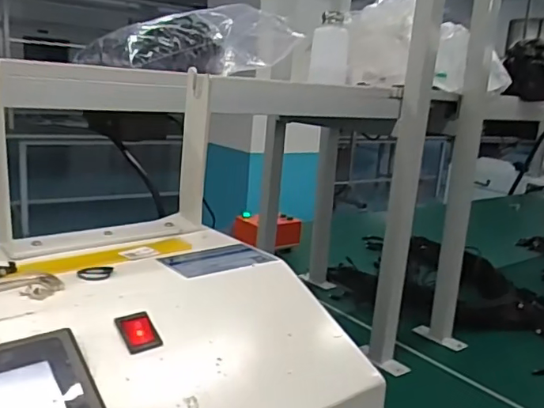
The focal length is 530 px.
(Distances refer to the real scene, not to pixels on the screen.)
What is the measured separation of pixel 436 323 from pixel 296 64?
55.3 centimetres

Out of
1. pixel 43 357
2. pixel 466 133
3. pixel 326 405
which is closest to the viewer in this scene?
pixel 43 357

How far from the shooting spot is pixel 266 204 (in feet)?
3.57

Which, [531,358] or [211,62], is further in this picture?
[531,358]

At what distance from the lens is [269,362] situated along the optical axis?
400mm

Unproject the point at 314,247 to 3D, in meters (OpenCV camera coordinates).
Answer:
(0.095, 0.099, 1.207)

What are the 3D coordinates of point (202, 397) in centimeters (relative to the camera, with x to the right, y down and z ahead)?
(-4.7, 12.9, 35.3)

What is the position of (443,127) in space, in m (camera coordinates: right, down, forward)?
(0.292, -0.130, 0.920)

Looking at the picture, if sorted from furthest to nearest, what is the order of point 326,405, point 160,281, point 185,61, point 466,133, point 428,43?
point 466,133
point 428,43
point 185,61
point 160,281
point 326,405

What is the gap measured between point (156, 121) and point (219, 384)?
41.4 cm

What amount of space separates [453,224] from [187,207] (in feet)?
1.78

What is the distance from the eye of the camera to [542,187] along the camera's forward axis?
262.1 cm

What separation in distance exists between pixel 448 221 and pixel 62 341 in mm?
751

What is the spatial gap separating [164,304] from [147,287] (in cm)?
2.6

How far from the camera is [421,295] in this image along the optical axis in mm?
1011

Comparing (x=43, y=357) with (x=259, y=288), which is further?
(x=259, y=288)

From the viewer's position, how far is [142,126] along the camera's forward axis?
692mm

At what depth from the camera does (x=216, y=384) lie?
14.40 inches

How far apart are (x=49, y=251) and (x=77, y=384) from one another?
7.36 inches

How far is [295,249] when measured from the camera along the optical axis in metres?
1.42

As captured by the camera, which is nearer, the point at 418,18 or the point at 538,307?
the point at 418,18

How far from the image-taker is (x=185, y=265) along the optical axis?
0.47m

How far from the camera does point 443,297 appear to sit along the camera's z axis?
37.87 inches
